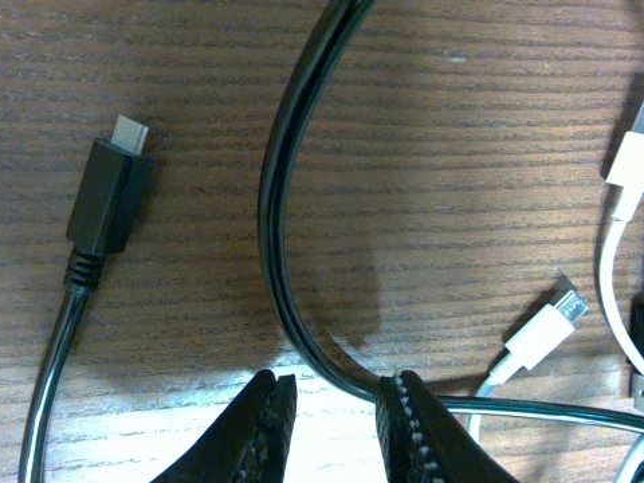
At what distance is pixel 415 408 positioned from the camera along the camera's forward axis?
7.4 centimetres

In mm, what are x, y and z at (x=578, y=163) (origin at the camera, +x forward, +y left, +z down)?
(111, -67, -21)

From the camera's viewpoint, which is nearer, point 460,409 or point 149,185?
point 149,185

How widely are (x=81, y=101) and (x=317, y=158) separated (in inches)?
1.94

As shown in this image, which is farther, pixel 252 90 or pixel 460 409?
pixel 460 409

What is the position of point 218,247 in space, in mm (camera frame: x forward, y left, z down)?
(99, 23, 1)

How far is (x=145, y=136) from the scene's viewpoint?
8.5 cm

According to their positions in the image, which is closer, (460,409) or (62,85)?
(62,85)

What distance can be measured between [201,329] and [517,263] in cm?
8.2

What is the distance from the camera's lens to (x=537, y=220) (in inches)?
4.41

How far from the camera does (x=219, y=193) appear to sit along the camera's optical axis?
9.7 centimetres

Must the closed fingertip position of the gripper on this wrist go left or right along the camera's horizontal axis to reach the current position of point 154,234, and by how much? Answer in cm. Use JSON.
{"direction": "left", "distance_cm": 3.9}

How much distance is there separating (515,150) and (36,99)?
107mm

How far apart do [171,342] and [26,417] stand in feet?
0.117

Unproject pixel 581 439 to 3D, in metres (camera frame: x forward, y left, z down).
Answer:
(0.129, -0.080, 0.061)

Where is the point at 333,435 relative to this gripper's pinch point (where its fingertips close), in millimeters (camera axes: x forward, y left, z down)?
(18, -1, 17)

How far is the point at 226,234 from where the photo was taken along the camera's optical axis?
99 mm

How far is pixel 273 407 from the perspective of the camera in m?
0.088

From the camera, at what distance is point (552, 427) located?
126 mm

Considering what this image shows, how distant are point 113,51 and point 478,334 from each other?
0.356 ft

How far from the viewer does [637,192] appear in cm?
10.9

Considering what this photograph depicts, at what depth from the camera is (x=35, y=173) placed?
9.0 centimetres

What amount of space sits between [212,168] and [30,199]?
0.037 metres

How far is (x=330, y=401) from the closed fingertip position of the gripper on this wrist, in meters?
0.018

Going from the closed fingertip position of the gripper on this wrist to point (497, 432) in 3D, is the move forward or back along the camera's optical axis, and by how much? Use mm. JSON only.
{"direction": "forward", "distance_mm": 28}
